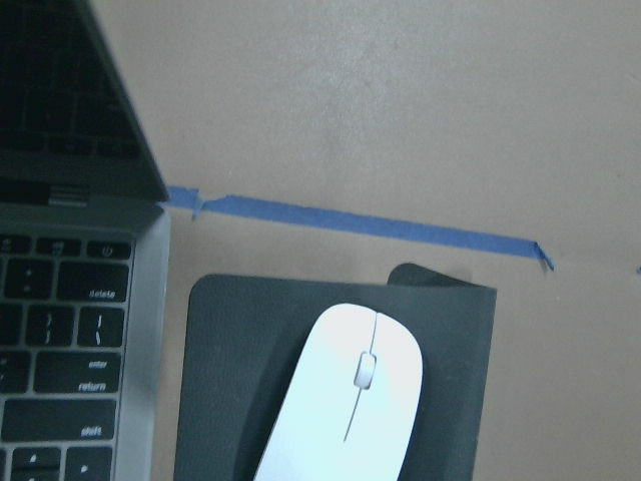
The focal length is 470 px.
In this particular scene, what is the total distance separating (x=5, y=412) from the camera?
0.590 feet

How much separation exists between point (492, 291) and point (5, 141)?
20.1 cm

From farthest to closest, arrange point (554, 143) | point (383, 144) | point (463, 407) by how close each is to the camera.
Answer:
point (554, 143) → point (383, 144) → point (463, 407)

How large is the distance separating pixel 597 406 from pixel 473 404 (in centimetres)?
8.7

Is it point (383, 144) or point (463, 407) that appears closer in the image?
point (463, 407)

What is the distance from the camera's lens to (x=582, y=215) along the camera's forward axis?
0.864ft

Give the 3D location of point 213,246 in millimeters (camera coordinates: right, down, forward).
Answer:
(-49, 1, 212)

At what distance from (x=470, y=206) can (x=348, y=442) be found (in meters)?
0.133

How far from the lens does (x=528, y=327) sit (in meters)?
0.246

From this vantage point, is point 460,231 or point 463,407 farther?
point 460,231

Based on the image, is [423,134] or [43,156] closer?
[43,156]

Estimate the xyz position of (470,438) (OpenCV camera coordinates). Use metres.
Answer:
(0.069, 0.090, 0.215)

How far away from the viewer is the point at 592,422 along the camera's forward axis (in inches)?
9.80

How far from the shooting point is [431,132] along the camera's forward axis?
0.809 ft

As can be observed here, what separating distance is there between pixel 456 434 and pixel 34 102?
0.679 ft

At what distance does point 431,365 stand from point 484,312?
0.117 ft

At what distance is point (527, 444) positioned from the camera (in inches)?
9.38

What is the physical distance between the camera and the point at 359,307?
0.702ft

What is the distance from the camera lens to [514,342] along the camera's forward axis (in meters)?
0.243

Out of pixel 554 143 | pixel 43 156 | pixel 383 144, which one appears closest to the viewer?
pixel 43 156

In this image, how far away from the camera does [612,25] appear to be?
286 millimetres

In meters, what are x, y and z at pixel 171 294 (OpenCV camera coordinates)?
(-0.066, 0.022, 0.206)

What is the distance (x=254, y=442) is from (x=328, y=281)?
3.11 inches
